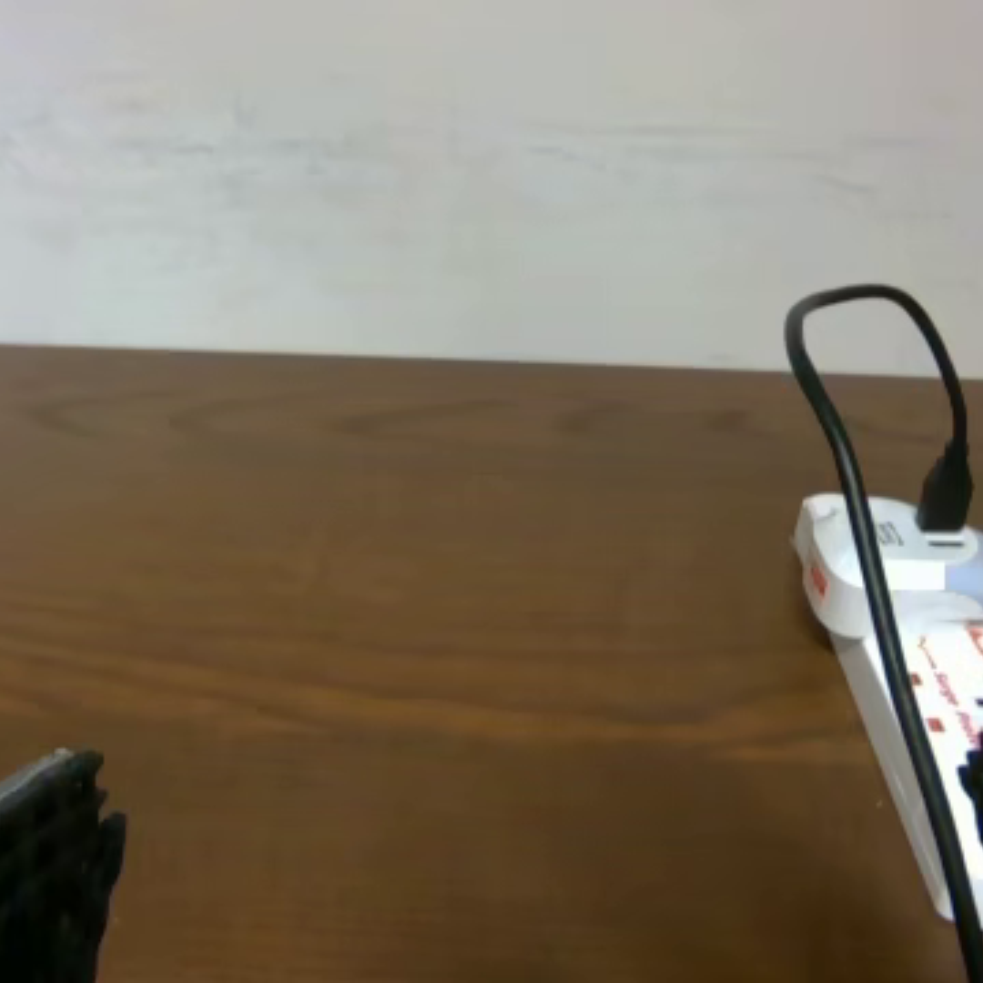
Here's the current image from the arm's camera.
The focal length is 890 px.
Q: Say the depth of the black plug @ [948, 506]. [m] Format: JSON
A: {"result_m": 0.336}
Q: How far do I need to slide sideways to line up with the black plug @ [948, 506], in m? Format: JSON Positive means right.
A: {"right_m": 0.165}
